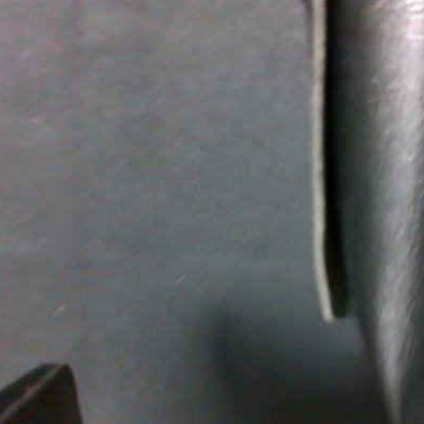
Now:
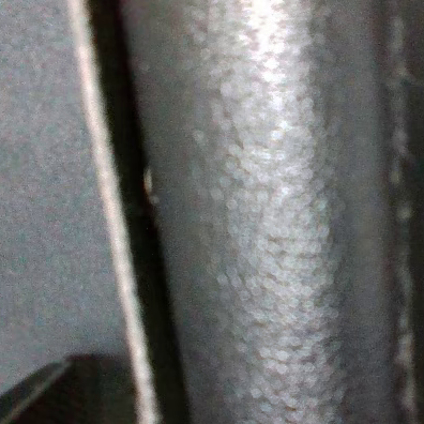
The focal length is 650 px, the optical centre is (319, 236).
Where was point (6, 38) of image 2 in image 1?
out of view
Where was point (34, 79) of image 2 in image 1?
out of view
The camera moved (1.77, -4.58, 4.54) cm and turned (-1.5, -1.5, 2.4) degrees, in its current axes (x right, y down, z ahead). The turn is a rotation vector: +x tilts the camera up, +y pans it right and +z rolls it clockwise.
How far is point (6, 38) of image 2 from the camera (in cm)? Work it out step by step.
Same point in image 1: out of view, so can't triangulate
Depth: about 11.3 cm
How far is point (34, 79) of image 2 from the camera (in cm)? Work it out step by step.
Same point in image 1: out of view, so can't triangulate
Depth: about 11.6 cm
